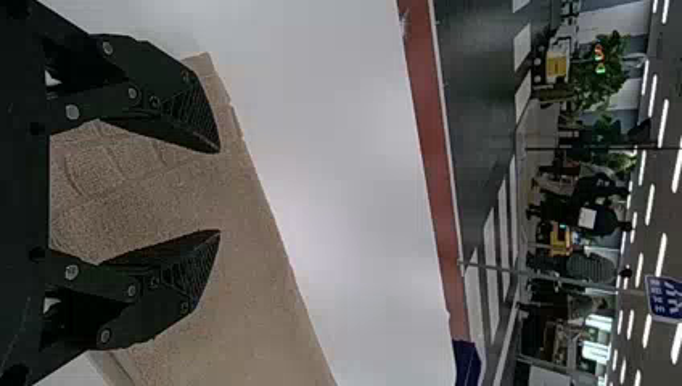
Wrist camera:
**Depth of pixel x=446, y=163 from the viewer?**
roughly 10.6 feet

**How far is pixel x=632, y=364 located from pixel x=459, y=277?**
roughly 23.2 feet

**What depth would a depth sensor at the camera report for pixel x=465, y=90?**
roughly 12.0 feet

**Which object, pixel x=325, y=61 or pixel x=632, y=364, has more distance to the camera?**
pixel x=632, y=364

**Pick the nearer of pixel x=459, y=277 and pixel x=642, y=143.**
pixel x=459, y=277

**Depth estimate for pixel x=430, y=26, please.**
roughly 9.1 feet

**What is the distance between pixel x=430, y=26 and pixel x=325, y=61, measured point to point?**
roughly 8.9 feet

**Let me check the distance from pixel x=465, y=90 to pixel x=642, y=143.**
roughly 12.5 feet

